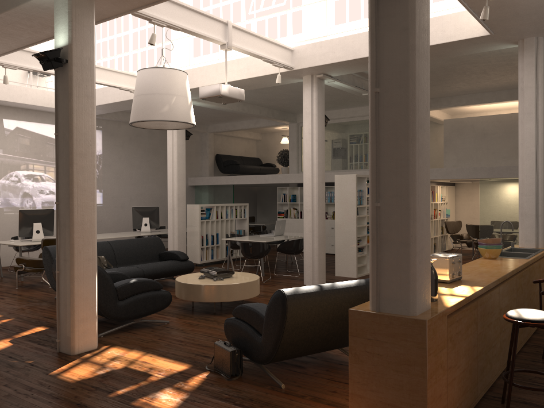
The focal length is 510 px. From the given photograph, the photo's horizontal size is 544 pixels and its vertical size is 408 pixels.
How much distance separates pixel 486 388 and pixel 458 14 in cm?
675

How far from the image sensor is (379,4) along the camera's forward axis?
4202mm

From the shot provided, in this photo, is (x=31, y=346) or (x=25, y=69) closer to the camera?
(x=31, y=346)

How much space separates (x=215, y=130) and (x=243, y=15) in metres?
9.06

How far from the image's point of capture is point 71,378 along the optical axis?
6.06 m

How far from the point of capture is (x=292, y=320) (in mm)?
5486

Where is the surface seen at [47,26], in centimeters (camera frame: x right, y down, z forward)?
(-375, -296, 853)

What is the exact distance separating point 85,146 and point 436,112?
14.8 metres

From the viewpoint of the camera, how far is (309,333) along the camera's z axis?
570 cm

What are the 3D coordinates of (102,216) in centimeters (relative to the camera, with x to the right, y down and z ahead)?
(-622, 47, 1877)

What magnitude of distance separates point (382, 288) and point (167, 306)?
5.15 meters

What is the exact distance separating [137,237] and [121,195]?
2186 mm

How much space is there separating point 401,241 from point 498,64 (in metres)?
10.1

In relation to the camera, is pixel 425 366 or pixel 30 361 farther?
pixel 30 361

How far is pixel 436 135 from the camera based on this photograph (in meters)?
20.6

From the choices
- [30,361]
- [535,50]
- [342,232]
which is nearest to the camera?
[30,361]

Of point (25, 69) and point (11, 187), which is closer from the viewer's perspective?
point (25, 69)

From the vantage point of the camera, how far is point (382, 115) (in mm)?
4202

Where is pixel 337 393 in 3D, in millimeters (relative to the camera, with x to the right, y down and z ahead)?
(708, 2051, 5514)

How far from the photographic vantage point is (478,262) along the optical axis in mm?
7269

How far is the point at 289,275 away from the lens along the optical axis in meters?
13.7

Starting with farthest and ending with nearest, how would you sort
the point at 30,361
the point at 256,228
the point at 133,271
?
the point at 256,228 > the point at 133,271 > the point at 30,361

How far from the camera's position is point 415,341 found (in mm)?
4021
